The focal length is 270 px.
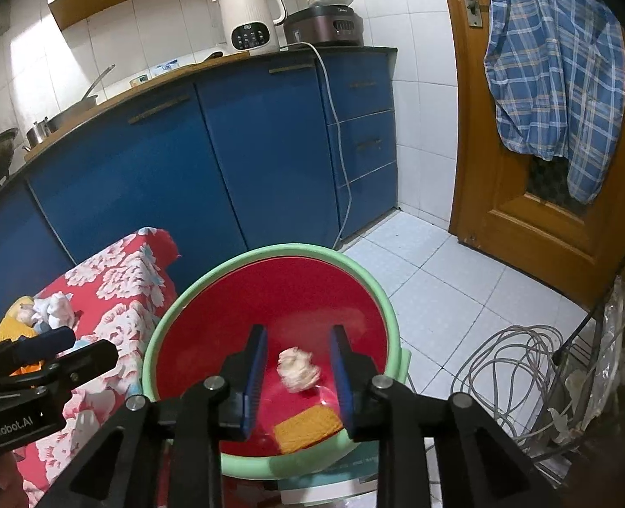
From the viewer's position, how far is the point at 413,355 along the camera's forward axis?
71.2cm

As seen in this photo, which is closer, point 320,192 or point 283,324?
point 283,324

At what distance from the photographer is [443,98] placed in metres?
0.791

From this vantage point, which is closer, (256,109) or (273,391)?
(273,391)

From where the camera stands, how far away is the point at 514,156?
647mm

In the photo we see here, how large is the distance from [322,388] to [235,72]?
2.391 ft

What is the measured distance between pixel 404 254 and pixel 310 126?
0.615 m

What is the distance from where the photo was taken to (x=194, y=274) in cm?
72.8

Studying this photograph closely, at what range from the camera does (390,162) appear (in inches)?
43.13

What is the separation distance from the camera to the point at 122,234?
53.9 cm

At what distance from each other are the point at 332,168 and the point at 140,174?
0.620m

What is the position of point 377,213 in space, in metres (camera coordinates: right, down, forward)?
(0.293, -0.183, 1.177)

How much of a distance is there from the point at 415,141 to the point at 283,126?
60.4 centimetres

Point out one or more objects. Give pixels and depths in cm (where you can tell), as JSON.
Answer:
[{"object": "wooden door", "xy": [519, 219], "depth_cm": 74.2}, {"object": "paper ball", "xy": [297, 369], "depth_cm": 37.6}, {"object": "white kettle", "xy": [250, 15]}, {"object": "wire rack", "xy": [597, 367]}, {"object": "bin", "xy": [163, 326], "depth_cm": 24.4}]

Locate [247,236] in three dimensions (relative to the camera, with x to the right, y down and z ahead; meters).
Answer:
(-0.199, -0.054, 0.797)

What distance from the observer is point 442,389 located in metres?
0.609

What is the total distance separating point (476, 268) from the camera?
0.914 metres

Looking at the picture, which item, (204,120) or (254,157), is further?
(254,157)
